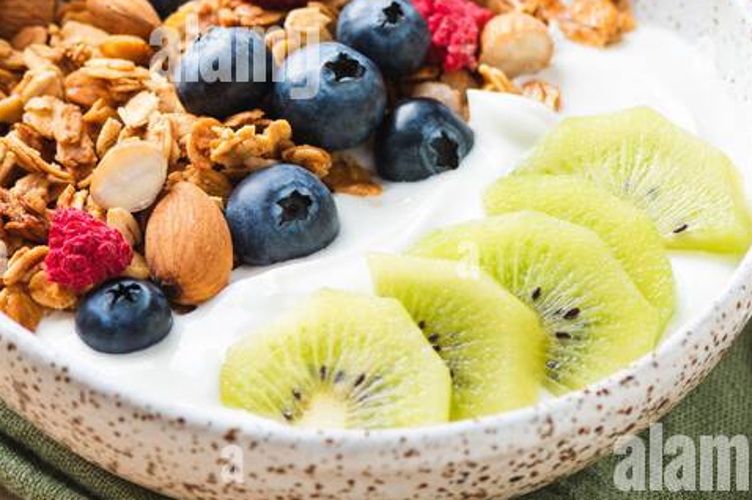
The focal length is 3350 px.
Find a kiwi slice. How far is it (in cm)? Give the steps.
Location: (559, 290)
Edges: (457, 224), (644, 352)
Apparent size = √((644 - 457)² + (352 - 224)²) = 227 px
Physical size ≈ 3.6 cm
Depth = focal length · physical size / apparent size = 3350 · 3.6 / 227 = 53.1 cm
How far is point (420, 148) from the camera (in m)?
0.555
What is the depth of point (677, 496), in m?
0.555
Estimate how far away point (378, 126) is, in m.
0.561
